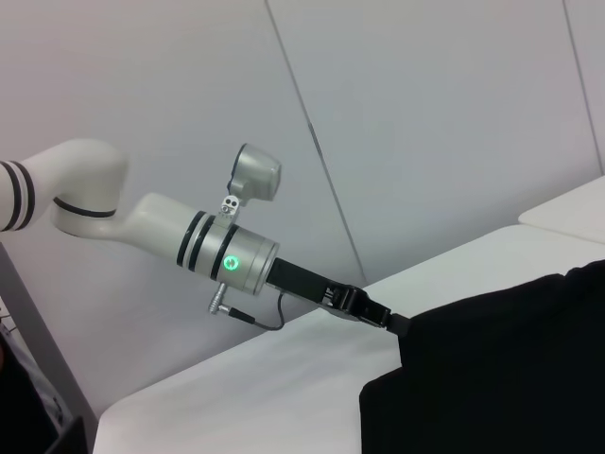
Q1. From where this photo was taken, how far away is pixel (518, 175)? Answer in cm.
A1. ~84.0 cm

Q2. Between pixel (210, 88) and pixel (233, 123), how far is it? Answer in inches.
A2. ~2.0 in

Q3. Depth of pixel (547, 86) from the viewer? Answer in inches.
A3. ~32.0 in

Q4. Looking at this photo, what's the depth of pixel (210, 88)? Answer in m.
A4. ~0.728 m

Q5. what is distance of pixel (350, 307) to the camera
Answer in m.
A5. ~0.526 m

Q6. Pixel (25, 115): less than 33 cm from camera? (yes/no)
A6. no

